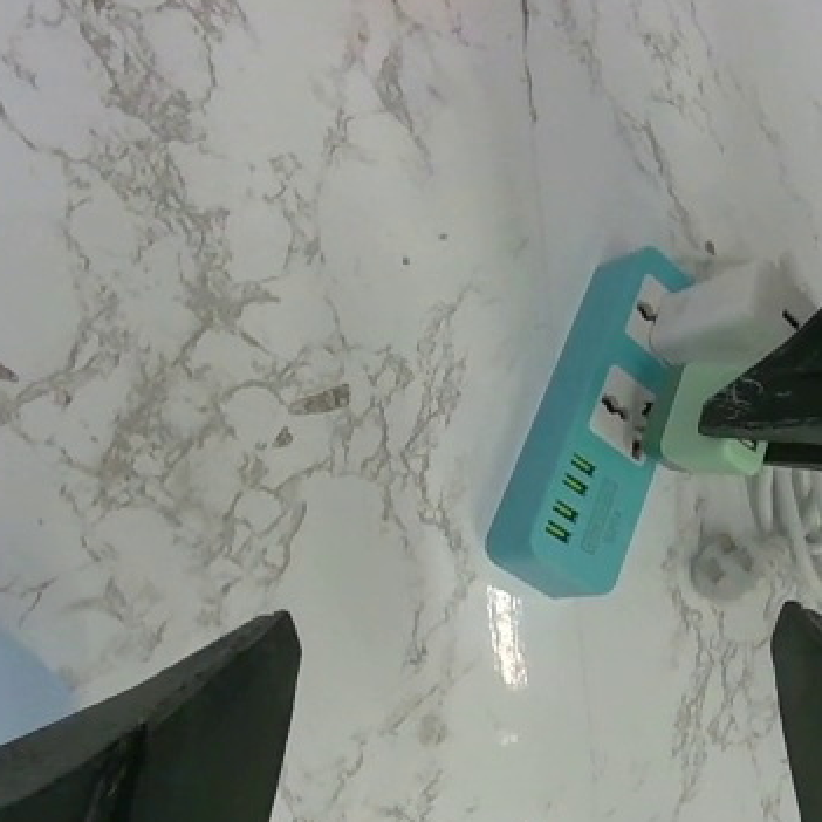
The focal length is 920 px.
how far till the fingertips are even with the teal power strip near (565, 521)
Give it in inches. 6.2 in or so.
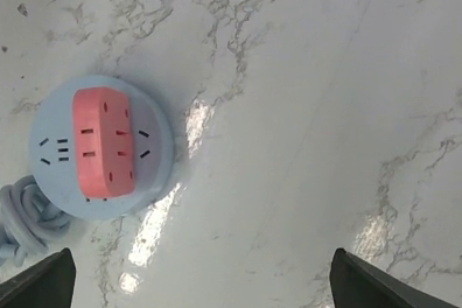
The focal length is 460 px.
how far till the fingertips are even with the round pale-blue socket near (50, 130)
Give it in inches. 6.5 in or so.
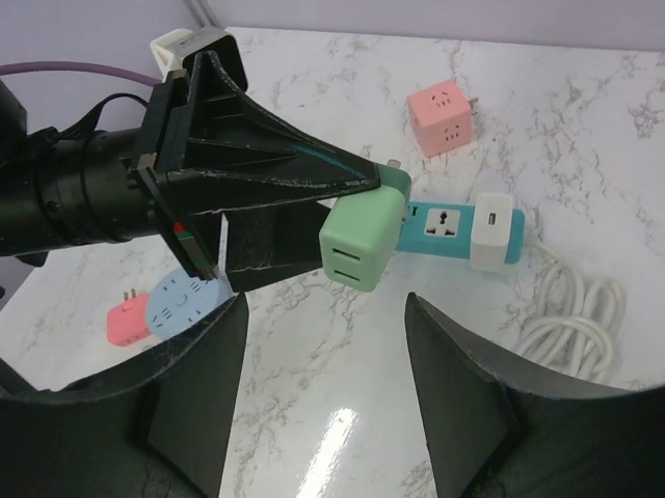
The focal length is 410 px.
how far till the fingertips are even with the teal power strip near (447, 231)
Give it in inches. 8.3 in or so.
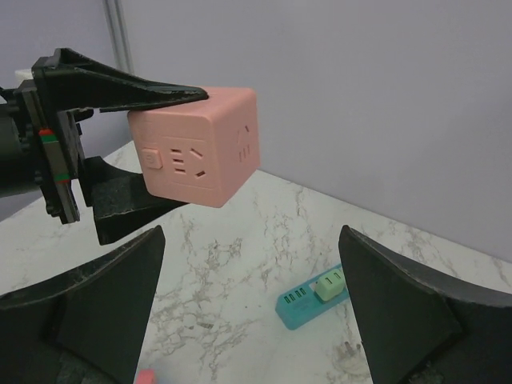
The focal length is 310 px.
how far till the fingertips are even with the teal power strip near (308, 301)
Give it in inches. 4.4 in or so.
